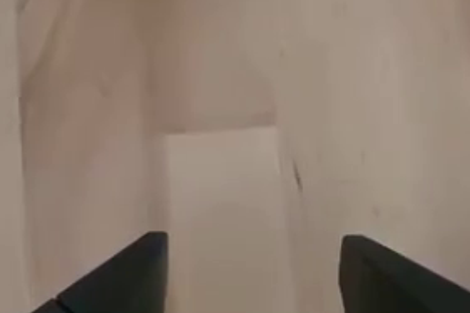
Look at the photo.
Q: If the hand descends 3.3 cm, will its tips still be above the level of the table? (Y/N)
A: Y
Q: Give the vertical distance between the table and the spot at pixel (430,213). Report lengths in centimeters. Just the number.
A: 0.0
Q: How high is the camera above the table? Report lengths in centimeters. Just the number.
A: 19.1
